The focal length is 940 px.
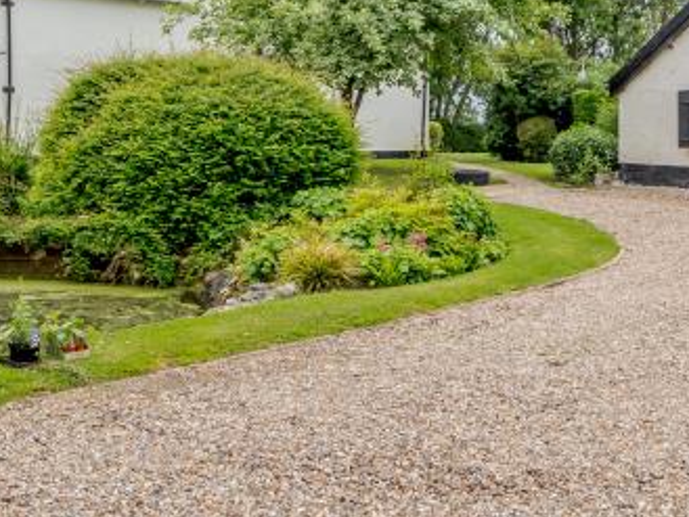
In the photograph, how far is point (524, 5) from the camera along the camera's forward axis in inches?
765

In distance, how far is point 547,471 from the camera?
15.4 feet

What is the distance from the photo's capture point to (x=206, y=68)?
12.9 m

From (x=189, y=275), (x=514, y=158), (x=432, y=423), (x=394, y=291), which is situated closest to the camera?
(x=432, y=423)

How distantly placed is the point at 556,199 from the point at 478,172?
3624mm

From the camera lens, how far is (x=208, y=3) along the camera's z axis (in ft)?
66.3

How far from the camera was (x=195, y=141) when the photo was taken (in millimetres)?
11947

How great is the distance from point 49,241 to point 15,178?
2.76 meters

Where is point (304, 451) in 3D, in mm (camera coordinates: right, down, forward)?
(-199, 1004, 5095)

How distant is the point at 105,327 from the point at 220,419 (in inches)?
154

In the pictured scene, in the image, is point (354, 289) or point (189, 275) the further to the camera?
point (189, 275)

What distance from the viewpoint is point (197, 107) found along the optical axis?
12046 millimetres

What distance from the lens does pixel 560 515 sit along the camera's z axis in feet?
13.7

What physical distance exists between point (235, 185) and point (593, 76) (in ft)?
68.6

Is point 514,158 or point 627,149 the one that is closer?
point 627,149

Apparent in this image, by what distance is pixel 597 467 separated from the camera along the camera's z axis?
4722mm

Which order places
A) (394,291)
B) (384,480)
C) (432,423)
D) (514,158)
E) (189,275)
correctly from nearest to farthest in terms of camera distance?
(384,480), (432,423), (394,291), (189,275), (514,158)

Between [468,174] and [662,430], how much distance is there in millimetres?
16612

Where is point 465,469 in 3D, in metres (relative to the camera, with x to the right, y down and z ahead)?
(0.61, 1.04, 4.75)

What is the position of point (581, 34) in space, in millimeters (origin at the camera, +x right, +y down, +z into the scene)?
(10779, -10189, 41301)

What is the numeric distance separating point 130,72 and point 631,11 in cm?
3179

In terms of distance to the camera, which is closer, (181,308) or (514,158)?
(181,308)

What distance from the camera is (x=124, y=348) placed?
7.26 m
